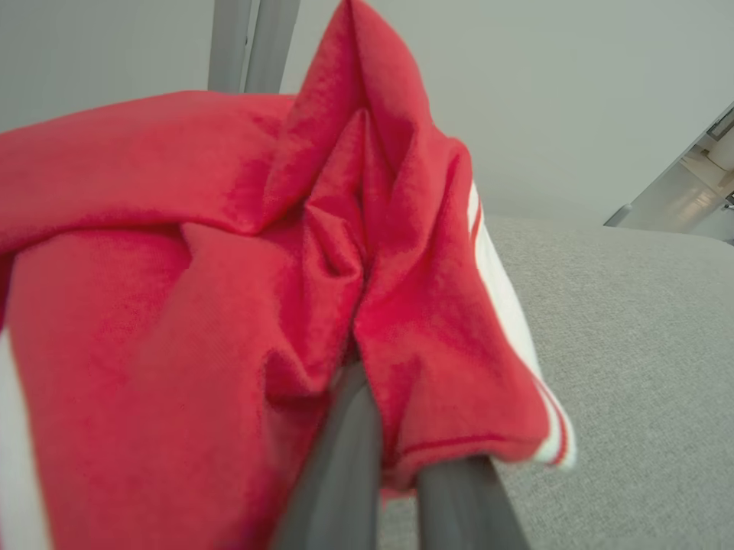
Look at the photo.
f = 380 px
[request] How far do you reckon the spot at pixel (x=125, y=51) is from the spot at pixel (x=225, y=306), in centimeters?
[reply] 41.3 cm
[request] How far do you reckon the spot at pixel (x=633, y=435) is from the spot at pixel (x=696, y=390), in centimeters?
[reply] 10.2 cm
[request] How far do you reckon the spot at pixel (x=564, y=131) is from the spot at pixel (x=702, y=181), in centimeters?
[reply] 343.8 cm
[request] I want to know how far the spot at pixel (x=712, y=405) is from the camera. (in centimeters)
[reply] 25.0 cm
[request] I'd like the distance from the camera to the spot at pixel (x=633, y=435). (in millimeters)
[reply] 204 mm
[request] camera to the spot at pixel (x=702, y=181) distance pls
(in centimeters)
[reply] 296.8 cm
